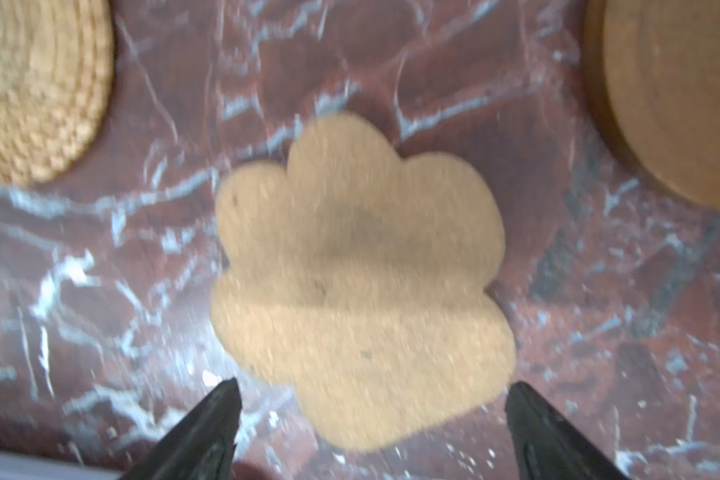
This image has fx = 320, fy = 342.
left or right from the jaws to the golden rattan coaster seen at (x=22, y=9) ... Left
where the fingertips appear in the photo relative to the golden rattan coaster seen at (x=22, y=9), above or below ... Below
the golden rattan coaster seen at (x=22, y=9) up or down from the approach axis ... Up
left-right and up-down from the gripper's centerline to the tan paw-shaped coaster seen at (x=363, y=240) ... Left by 0.0 cm, up by 2.5 cm
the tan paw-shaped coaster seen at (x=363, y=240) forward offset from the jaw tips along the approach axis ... 4.3 cm
